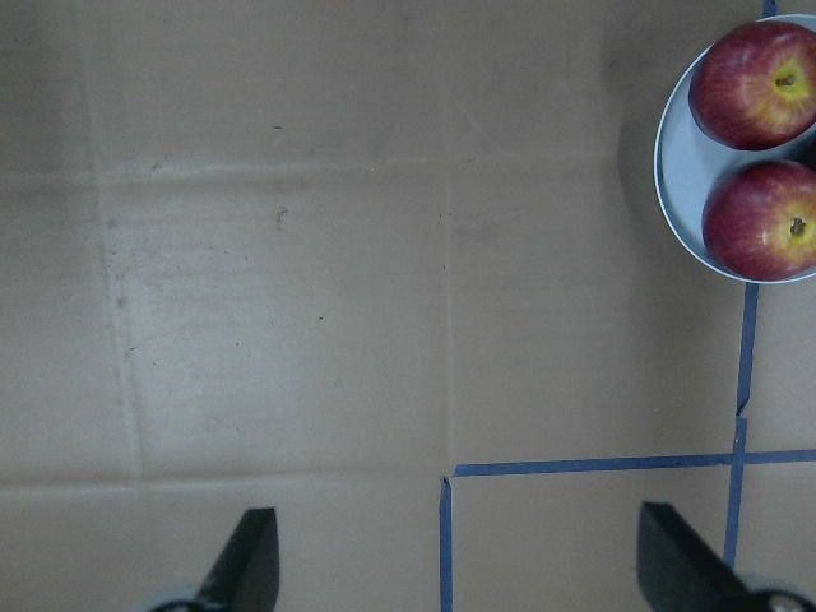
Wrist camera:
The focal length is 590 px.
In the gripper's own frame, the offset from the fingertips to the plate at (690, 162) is 188 millimetres right, 137 millimetres up and 276 millimetres forward.
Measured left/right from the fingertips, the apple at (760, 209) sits 210 millimetres right.
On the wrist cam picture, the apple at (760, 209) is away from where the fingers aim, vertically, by 99 millimetres up.
